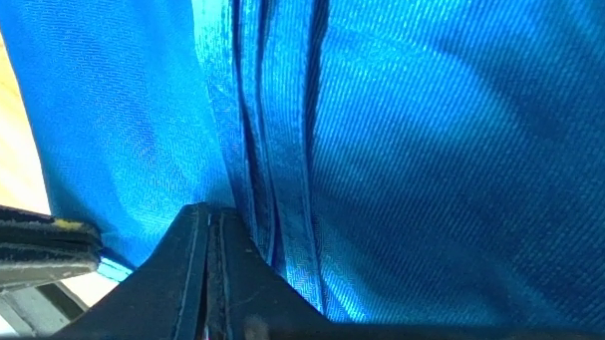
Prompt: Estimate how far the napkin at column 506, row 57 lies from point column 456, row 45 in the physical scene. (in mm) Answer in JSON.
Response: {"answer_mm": 6}

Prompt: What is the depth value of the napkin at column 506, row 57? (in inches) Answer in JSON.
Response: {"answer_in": 3.3}

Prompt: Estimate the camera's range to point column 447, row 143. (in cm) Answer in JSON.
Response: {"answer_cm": 9.6}

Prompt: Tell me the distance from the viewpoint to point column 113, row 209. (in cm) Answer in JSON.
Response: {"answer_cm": 16.9}

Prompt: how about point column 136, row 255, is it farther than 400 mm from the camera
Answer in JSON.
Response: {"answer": false}

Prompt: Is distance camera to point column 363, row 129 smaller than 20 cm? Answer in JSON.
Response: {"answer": true}

